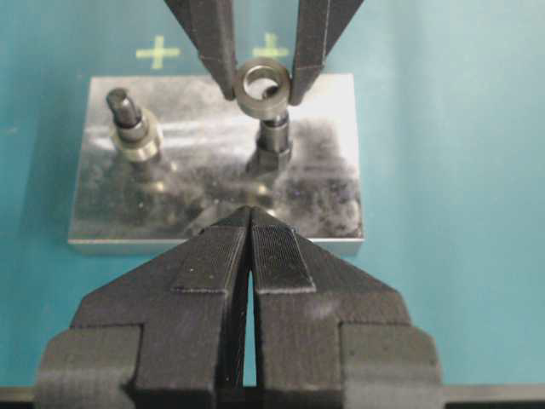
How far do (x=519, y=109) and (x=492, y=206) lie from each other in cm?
6.7

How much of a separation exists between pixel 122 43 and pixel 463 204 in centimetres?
22.7

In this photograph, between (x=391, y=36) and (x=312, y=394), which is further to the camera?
(x=391, y=36)

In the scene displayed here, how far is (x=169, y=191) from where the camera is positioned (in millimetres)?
278

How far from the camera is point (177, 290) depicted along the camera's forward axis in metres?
0.089

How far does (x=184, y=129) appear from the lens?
291 millimetres

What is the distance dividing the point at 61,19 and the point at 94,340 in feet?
1.055

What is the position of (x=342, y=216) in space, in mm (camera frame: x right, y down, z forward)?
(40, 8, 271)

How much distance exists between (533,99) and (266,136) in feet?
0.572

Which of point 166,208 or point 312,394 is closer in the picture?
point 312,394

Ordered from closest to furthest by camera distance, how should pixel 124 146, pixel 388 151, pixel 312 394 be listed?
pixel 312 394 → pixel 124 146 → pixel 388 151

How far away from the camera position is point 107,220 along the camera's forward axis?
272 millimetres

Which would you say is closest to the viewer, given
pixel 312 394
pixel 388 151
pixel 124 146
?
pixel 312 394

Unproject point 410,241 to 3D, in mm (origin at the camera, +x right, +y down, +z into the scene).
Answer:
(78, 22, 288)

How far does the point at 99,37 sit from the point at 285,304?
0.304 m

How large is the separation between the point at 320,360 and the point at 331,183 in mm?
208

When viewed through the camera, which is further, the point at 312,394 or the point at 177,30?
the point at 177,30

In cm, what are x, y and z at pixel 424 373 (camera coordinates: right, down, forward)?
(2.2, 2.3, 7.3)

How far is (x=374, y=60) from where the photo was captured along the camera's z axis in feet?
1.092

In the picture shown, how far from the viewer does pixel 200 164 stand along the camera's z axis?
283 mm

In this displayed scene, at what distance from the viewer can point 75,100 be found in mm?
325

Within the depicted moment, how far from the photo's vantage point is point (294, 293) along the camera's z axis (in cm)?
8.7

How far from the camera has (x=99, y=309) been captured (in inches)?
3.30
